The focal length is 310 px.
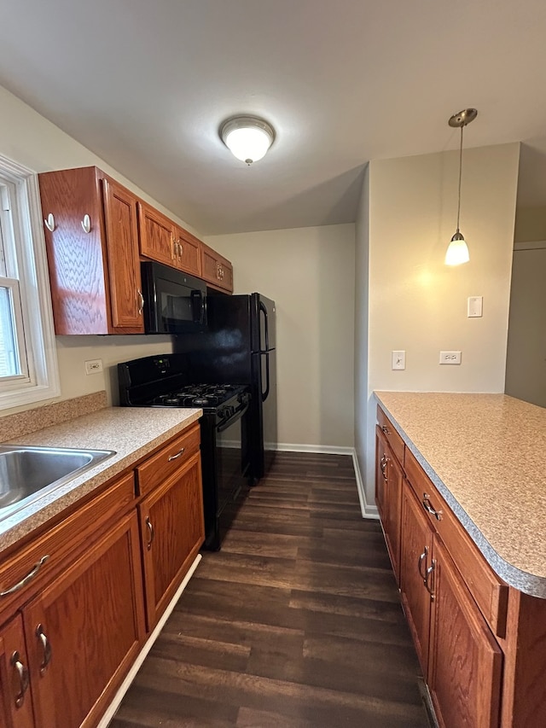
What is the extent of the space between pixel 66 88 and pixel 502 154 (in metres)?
2.34

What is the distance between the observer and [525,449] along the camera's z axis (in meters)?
1.08

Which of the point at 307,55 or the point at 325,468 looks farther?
the point at 325,468

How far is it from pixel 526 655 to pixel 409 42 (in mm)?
1869

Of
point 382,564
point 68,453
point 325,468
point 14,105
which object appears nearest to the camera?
point 68,453

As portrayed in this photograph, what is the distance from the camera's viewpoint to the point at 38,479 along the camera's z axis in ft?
4.05

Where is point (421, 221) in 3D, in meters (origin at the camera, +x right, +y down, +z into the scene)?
(0.94, -0.90, 1.98)

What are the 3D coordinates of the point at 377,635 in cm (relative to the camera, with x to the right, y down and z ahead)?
(46, 120, 138)

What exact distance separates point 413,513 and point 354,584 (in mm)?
729

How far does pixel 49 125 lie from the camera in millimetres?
1582

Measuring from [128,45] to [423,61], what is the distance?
1165 mm

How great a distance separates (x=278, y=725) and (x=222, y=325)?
2.27 m

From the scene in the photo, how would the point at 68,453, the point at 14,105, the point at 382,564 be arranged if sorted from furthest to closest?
1. the point at 382,564
2. the point at 14,105
3. the point at 68,453

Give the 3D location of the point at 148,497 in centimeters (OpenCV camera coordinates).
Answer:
(-53, 56, 131)

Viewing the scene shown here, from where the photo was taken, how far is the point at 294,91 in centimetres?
142

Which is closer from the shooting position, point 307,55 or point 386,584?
point 307,55

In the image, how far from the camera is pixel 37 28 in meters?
1.11

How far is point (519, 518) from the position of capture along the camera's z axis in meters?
0.70

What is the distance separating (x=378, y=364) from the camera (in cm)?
212

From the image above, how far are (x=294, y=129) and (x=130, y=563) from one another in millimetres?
2190

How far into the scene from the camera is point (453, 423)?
1.40m

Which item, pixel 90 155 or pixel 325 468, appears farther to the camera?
pixel 325 468

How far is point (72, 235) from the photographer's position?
1.53 meters
